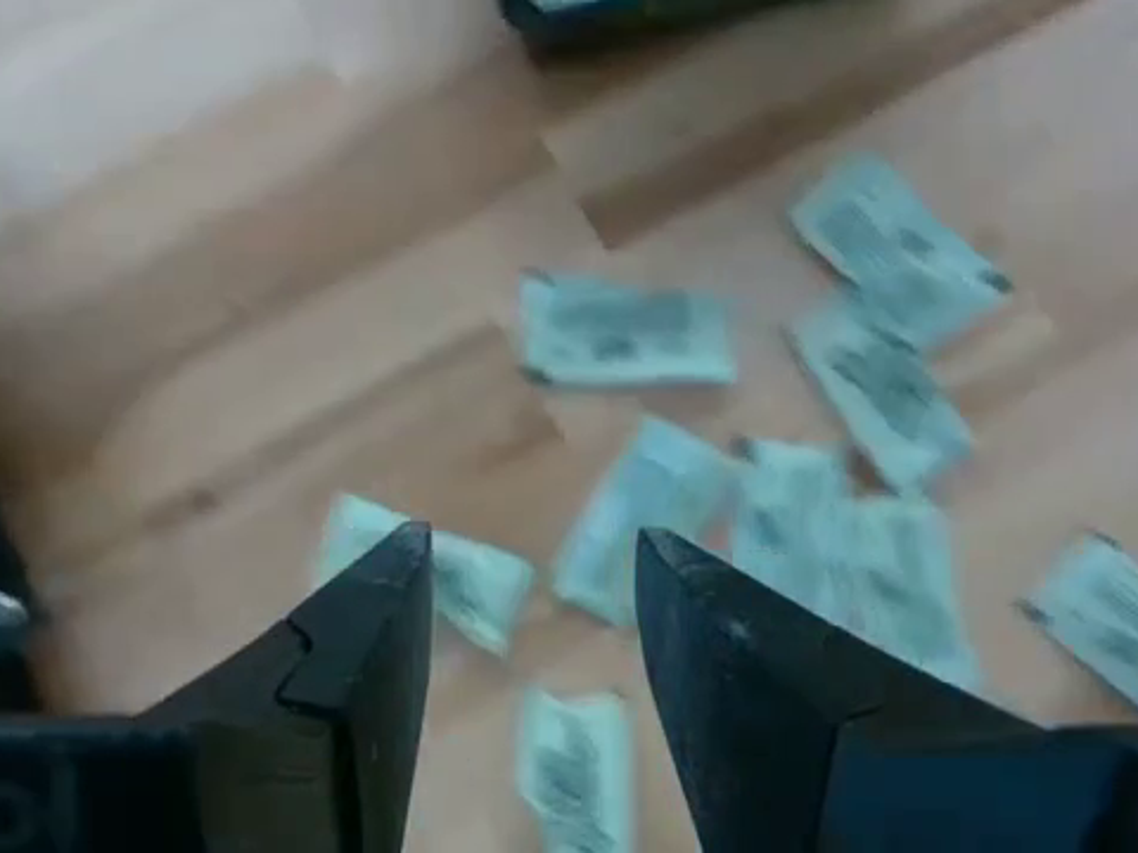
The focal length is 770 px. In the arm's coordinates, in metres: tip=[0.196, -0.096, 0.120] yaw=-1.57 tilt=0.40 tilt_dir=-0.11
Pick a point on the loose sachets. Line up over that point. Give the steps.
Loose sachets: at (624, 330)
Going straight down, the gripper lands at: (487, 518)
Offset right in the image ≈ 0.042 m
Offset up in the image ≈ 0.058 m
Image right, in the arm's axes = (cos(yaw), sin(yaw)) = (cos(-1.57), sin(-1.57)) = (0.001, -1.000)
Image up, in the arm's axes = (-sin(yaw), cos(yaw)) = (1.000, 0.001)
Move = offset right × image right + offset up × image up = 0.042 × (0.001, -1.000) + 0.058 × (1.000, 0.001) = (0.058, -0.042) m
Target = tip + move = (0.196, -0.096) + (0.058, -0.042) = (0.254, -0.138) m
Length of the move = √(0.058² + (-0.042)²) = 0.072 m
Lined up already (within 0.02 m)? 0.072 ≥ 0.02, so no
